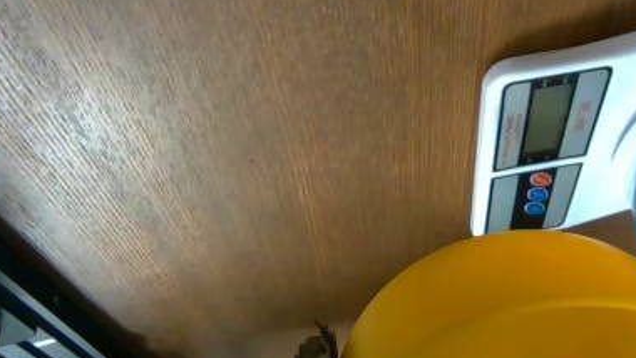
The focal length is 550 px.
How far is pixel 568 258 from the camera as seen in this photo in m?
0.082

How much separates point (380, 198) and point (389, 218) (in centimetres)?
2.4

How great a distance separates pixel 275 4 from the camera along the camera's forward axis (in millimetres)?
222

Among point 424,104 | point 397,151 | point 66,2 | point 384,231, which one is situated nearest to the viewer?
point 66,2

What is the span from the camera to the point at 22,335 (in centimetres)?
31.6

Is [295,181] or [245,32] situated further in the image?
[295,181]

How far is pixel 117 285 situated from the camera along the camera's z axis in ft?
1.132

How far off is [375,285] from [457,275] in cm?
33.6

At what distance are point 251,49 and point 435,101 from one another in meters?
0.102

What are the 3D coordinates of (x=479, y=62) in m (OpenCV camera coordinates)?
(0.082, -0.058, 0.268)

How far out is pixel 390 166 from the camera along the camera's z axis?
31.3 centimetres

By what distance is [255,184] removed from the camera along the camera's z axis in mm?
302

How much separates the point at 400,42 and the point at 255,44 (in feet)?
0.218

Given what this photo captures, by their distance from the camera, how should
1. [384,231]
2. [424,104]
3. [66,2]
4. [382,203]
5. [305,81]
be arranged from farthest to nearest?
[384,231], [382,203], [424,104], [305,81], [66,2]

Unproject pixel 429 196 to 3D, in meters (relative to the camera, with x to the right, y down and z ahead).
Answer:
(0.072, 0.011, 0.343)

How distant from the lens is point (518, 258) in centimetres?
8.4

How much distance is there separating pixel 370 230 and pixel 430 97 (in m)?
0.112

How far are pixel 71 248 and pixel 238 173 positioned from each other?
0.344ft

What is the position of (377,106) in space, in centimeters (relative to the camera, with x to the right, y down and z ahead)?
(3.1, -3.7, 27.5)

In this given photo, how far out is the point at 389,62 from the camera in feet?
0.840

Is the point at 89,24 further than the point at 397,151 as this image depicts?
No

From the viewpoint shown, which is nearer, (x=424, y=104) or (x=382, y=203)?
(x=424, y=104)

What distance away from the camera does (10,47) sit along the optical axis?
0.702 ft
